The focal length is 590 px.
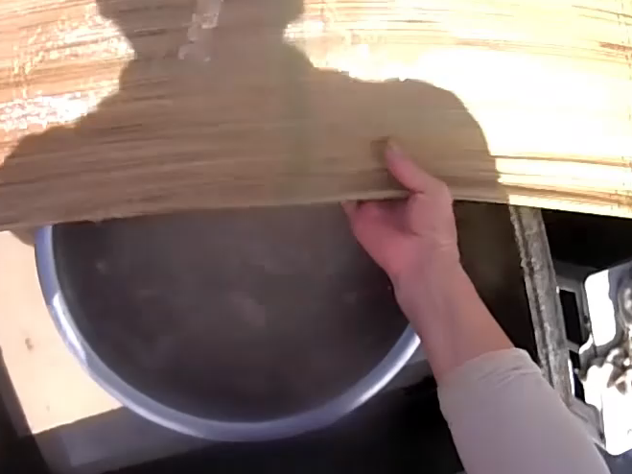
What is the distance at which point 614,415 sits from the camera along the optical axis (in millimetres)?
659

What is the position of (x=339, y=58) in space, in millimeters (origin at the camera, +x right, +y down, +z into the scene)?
(18, -140, 447)

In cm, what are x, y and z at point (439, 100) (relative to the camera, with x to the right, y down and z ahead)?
(9.9, -11.2, 46.6)

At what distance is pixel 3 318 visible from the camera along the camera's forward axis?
585mm

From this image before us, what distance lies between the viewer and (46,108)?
0.428 m

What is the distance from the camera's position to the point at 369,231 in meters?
0.482

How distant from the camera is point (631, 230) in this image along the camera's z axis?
5.912ft

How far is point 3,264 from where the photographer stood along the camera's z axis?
581 mm

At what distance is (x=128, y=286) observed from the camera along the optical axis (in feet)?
1.715

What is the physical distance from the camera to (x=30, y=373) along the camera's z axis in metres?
0.593

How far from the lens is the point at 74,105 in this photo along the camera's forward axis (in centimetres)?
43.2

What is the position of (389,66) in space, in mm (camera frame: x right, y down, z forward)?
(58, -136, 455)
